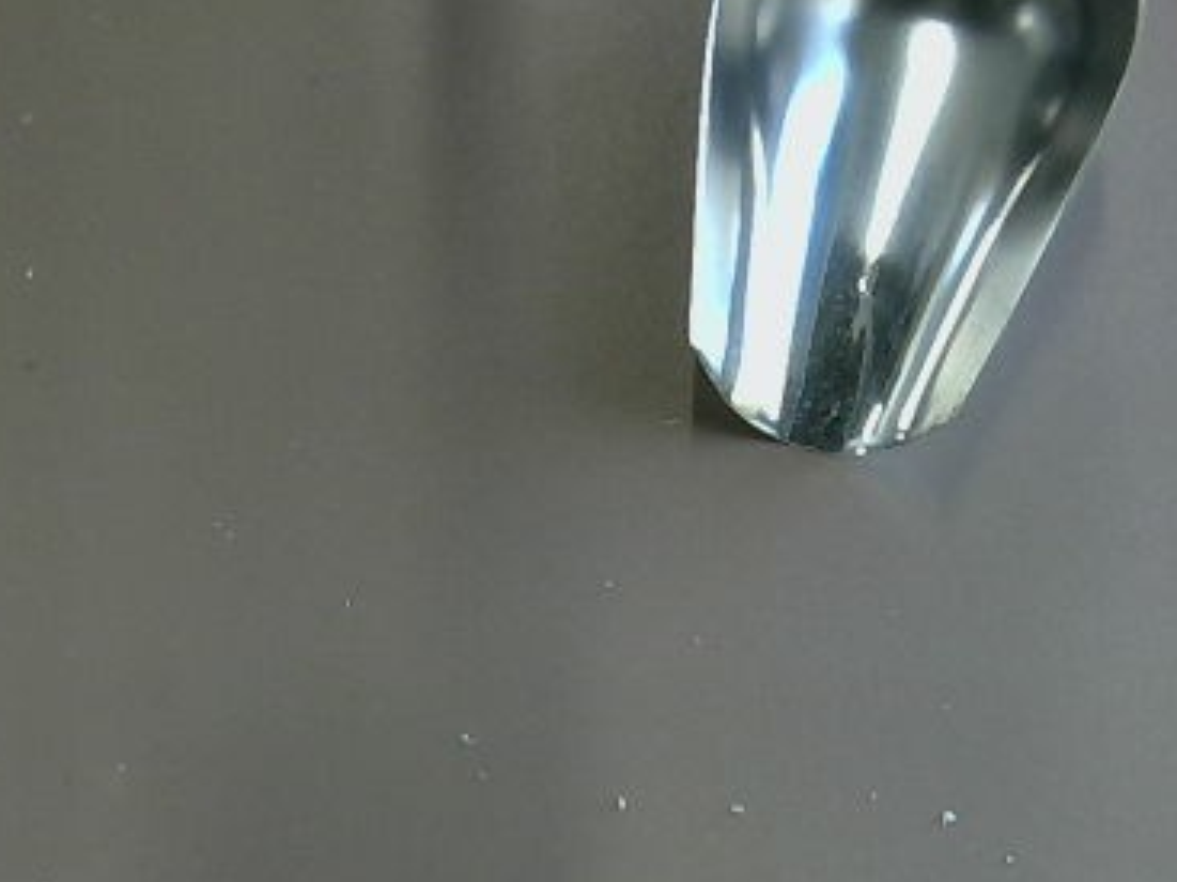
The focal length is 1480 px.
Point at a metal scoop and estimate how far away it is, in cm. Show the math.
Position in the image: (918, 46)
Endpoints: (699, 149), (1076, 178)
Size in pixels = sqrt((1076 - 699)**2 + (178 - 149)**2) = 378 px
Physical size ~ 8.8 cm
Distance = focal length * physical size / size in pixels = 1480 * 8.8 / 378 = 34.5 cm
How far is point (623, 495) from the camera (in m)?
0.37
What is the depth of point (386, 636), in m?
0.38
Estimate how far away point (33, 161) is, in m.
0.39
